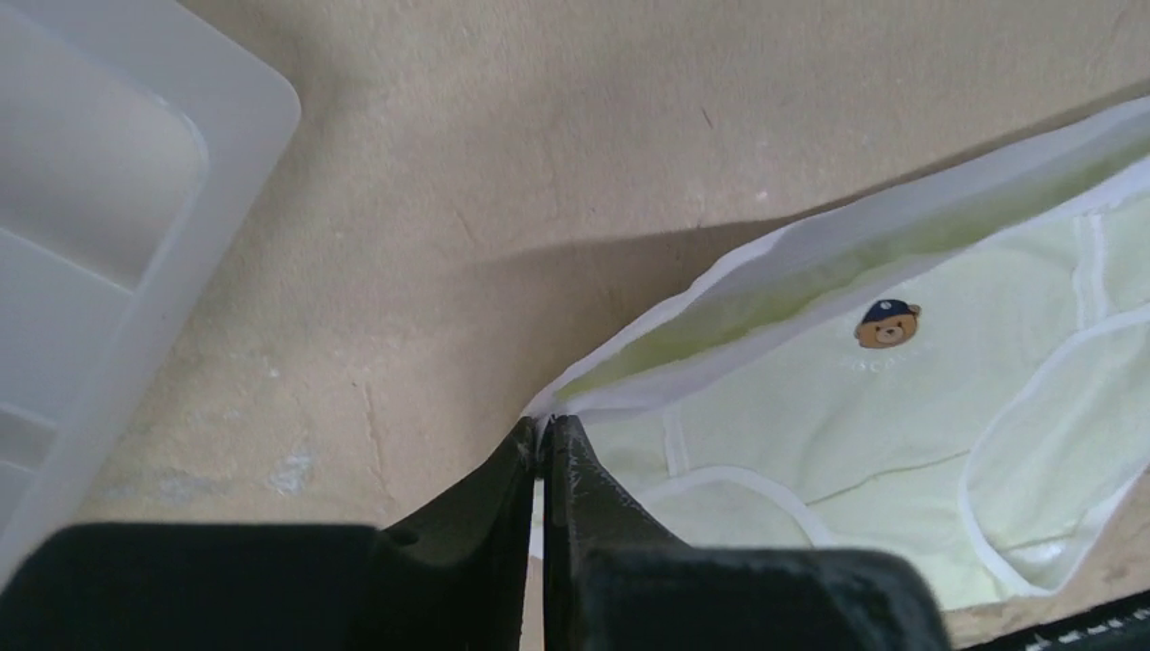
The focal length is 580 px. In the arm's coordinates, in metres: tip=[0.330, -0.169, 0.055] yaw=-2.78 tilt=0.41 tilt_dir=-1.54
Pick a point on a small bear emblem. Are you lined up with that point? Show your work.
Small bear emblem: at (888, 326)
Spot straight below the gripper: (539, 352)
Error right in the picture: about 0.121 m
Error up in the picture: about 0.003 m
Picture right, in the arm's axes = (cos(yaw), sin(yaw)) = (cos(-2.78), sin(-2.78)) = (-0.935, -0.354)
Picture up, in the arm's axes = (-sin(yaw), cos(yaw)) = (0.354, -0.935)
Move = error right * picture right + error up * picture up = 0.121 * (-0.935, -0.354) + 0.003 * (0.354, -0.935) = (-0.112, -0.046) m
Goal = tip + move = (0.330, -0.169) + (-0.112, -0.046) = (0.218, -0.215) m
Length of the move = sqrt((-0.112)^2 + (-0.046)^2) = 0.121 m
Lined up (within 0.02 m)? 0.121 >= 0.02, so no
